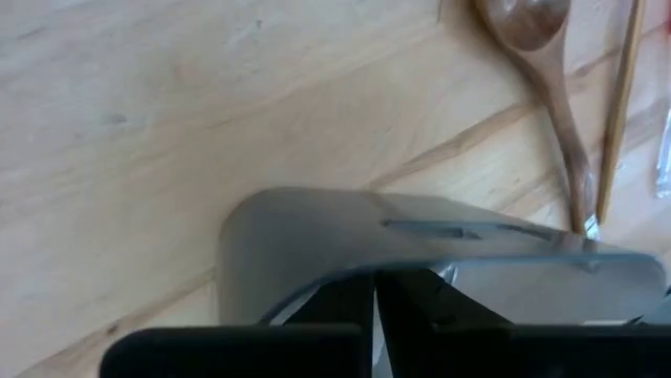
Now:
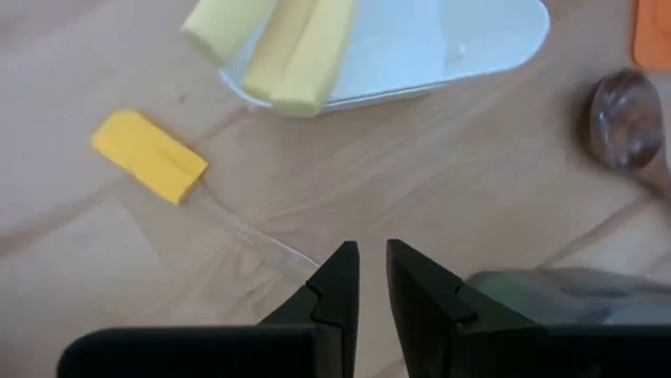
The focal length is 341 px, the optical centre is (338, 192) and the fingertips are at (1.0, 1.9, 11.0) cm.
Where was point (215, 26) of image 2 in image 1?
out of view
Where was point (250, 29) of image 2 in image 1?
out of view
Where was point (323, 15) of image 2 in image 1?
out of view
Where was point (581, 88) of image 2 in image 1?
out of view
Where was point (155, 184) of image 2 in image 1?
out of view
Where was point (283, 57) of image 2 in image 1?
out of view
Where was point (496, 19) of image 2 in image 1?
out of view
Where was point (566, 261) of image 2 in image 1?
[411, 182]
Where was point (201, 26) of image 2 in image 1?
out of view
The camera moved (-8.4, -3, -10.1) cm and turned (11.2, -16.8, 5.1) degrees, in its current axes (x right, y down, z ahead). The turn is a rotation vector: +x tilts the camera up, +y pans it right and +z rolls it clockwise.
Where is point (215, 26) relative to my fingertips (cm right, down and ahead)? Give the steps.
Match in image 1: out of view, so can't triangulate
Estimated depth ≈ 11.4 cm
Right of the camera = (x - centre x) * depth / focal length = (215 - 338) * 11.4 / 341 = -4.1 cm
Down from the camera = (y - centre y) * depth / focal length = (26 - 192) * 11.4 / 341 = -5.5 cm
From the fingertips = (right, down, depth) - fingertips = (-4.1, -5.5, 11.4) - (1.0, 1.9, 11.0) = (-5.1, -7.4, 0.4) cm
Is that point where the fingertips would close? no
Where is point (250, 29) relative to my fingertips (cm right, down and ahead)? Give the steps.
Match in image 1: out of view, so can't triangulate
Estimated depth ≈ 12.0 cm
Right of the camera = (x - centre x) * depth / focal length = (250 - 338) * 12.0 / 341 = -3.1 cm
Down from the camera = (y - centre y) * depth / focal length = (29 - 192) * 12.0 / 341 = -5.7 cm
From the fingertips = (right, down, depth) - fingertips = (-3.1, -5.7, 12.0) - (1.0, 1.9, 11.0) = (-4.1, -7.6, 1.0) cm
Is that point where the fingertips would close? no
